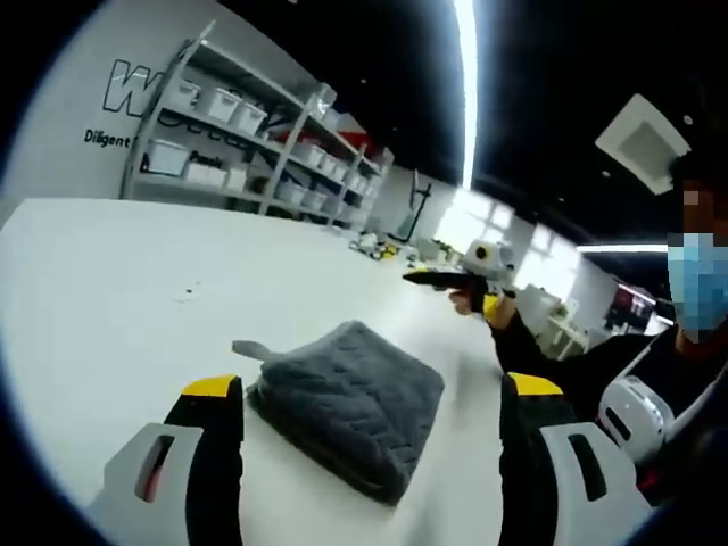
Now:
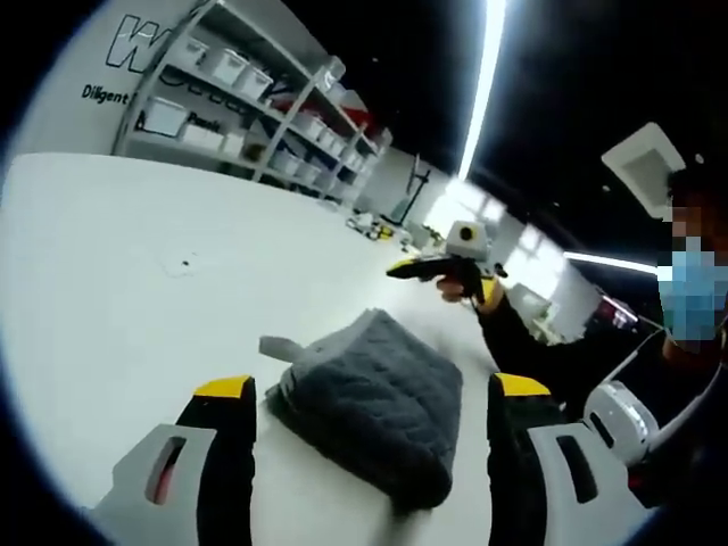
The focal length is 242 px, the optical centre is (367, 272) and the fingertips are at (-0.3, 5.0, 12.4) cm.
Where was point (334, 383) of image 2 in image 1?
[290, 378]
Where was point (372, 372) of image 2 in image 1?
[331, 372]
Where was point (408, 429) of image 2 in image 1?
[355, 421]
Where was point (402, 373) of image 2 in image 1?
[366, 375]
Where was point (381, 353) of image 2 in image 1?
[349, 357]
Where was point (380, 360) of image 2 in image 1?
[344, 363]
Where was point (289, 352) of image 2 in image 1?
[256, 352]
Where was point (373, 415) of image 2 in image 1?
[321, 406]
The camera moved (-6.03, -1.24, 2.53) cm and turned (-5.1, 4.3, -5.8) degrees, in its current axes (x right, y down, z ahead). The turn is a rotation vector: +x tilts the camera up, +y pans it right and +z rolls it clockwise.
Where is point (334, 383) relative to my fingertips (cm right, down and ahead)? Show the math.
Match in image 1: (290, 378)
Lens distortion: too large to triangulate
Depth ~ 15.0 cm
Right of the camera ~ -2.3 cm
Down from the camera ~ 7.4 cm
From the fingertips = (right, down, depth) - fingertips = (-2.3, 7.4, 15.0) - (-0.3, 5.0, 12.4) = (-2.0, 2.4, 2.6) cm
Would closing now pinch that exact spot? no
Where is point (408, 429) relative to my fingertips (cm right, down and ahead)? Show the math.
Match in image 1: (355, 421)
Lens distortion: too large to triangulate
Depth ~ 14.3 cm
Right of the camera ~ 2.9 cm
Down from the camera ~ 11.0 cm
From the fingertips = (right, down, depth) - fingertips = (2.9, 11.0, 14.3) - (-0.3, 5.0, 12.4) = (3.2, 6.0, 1.9) cm
Would closing now pinch that exact spot? no
